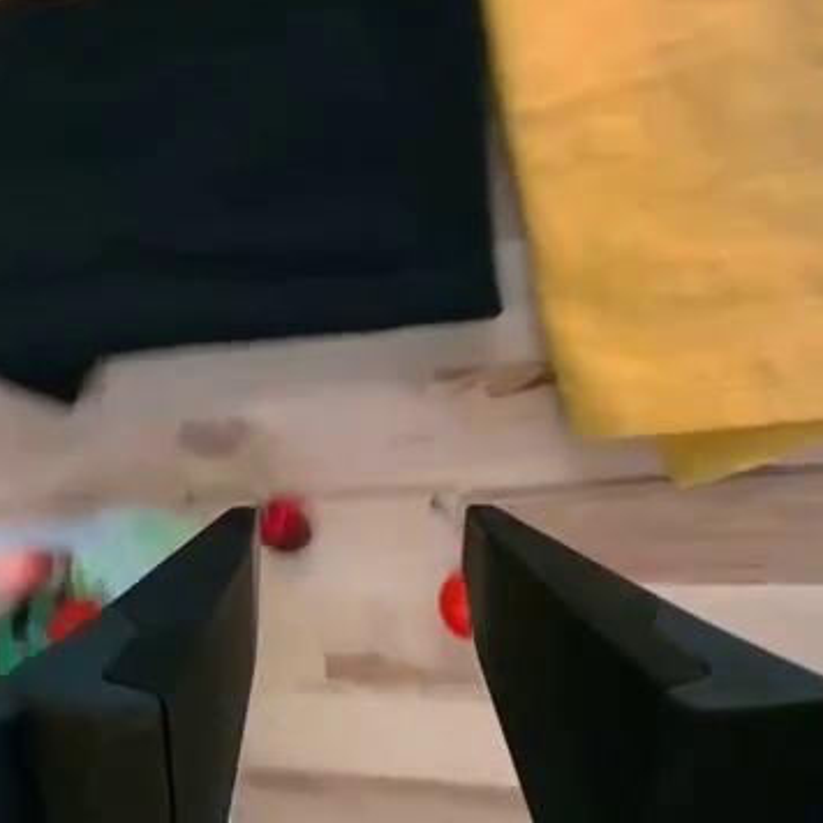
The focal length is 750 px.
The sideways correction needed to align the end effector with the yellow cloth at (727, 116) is 12 centimeters to the right.
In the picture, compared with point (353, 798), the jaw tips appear higher.
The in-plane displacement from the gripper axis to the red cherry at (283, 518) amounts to 2 centimeters to the left and 9 centimeters down.
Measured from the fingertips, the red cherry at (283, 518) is 20 centimeters away.
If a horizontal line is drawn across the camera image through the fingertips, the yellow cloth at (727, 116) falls above it.
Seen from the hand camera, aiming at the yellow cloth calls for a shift up.
